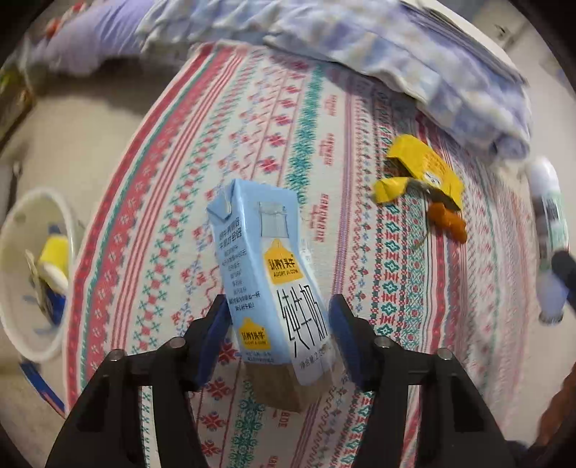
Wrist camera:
Question: Find the distance between the patterned rug seen at column 389, row 288 and the camera. [inches] No need to be exact. Just the number.
Answer: 6

Question: Where along the depth axis is the light-blue milk carton seen at column 266, row 273, counting from the camera? [inches] No need to be exact. Just the number.
Answer: 4

Question: What is the distance between the camera and the torn yellow snack bag seen at column 421, row 166? [inches] No need to be exact. Just the number.
Answer: 7

Question: Report the depth value at the spot at column 417, row 256. [inches] No need to be exact. Just the number.
Answer: 7

Question: How far do you reckon the light-blue milk carton seen at column 266, row 273 is from the torn yellow snack bag seen at column 421, row 166? [inches] No need to be exact. Just the number.
Answer: 7

Question: I want to know how far the spot at column 401, row 191 is from the camera. [inches] No need to be exact. Just the number.
Answer: 7

